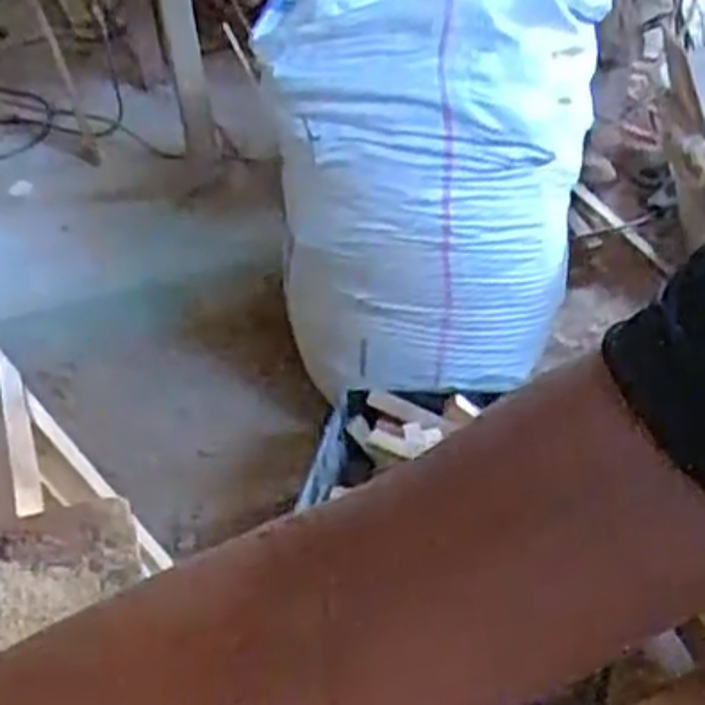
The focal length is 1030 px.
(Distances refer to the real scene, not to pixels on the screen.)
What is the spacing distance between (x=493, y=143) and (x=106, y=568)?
3.203ft

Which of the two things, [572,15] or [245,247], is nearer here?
[572,15]

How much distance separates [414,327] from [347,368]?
0.412ft

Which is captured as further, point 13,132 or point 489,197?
point 13,132

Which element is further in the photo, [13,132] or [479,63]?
[13,132]

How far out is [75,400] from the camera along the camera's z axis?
183.9cm

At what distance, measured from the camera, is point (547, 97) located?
52.44 inches

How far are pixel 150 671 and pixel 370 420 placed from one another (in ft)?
3.75

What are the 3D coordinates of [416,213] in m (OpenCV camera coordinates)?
(0.087, -0.187, 1.379)

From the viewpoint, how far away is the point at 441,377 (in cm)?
156.4

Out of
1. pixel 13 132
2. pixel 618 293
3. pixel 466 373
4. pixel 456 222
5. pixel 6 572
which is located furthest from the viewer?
pixel 13 132

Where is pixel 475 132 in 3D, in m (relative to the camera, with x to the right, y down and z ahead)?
(0.158, -0.281, 1.304)

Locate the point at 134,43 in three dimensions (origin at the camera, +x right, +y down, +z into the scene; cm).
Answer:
(-51.1, -72.6, 243.5)

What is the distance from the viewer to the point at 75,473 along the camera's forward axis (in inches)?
39.29

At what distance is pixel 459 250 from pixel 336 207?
0.589 feet

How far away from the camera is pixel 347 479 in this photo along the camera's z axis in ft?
4.52

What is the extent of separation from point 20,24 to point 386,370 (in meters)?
1.60

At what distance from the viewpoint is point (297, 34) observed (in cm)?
132.2

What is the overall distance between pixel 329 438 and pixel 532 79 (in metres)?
0.54

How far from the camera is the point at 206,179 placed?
2.10 metres

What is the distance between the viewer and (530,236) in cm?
146.2

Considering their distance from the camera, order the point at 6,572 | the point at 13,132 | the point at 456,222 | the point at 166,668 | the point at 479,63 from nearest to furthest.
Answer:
the point at 166,668, the point at 6,572, the point at 479,63, the point at 456,222, the point at 13,132

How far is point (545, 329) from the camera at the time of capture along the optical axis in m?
1.61
